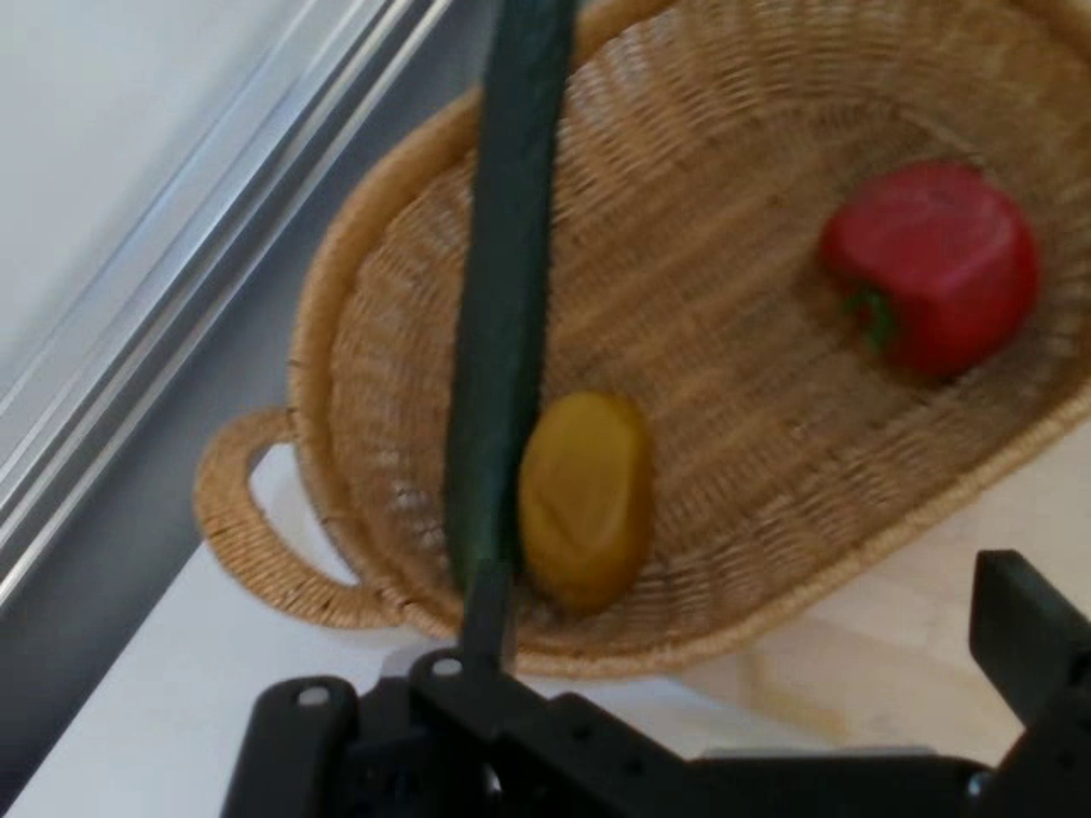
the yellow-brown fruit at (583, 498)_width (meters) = 0.054
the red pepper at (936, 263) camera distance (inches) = 15.0
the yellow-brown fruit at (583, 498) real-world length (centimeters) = 9.0
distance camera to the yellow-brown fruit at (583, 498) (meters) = 0.400
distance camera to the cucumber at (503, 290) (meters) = 0.432
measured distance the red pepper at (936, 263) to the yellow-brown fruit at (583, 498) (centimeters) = 15.7
